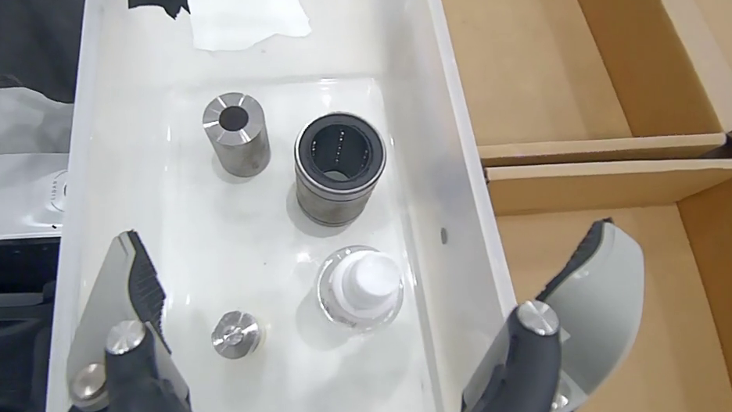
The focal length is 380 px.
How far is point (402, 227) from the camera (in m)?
0.274
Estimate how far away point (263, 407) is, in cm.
23.0
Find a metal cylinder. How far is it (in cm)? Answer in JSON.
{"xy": [234, 127], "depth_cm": 24.3}
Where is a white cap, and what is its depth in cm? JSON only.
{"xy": [366, 281], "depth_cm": 12.8}
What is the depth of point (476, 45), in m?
0.330
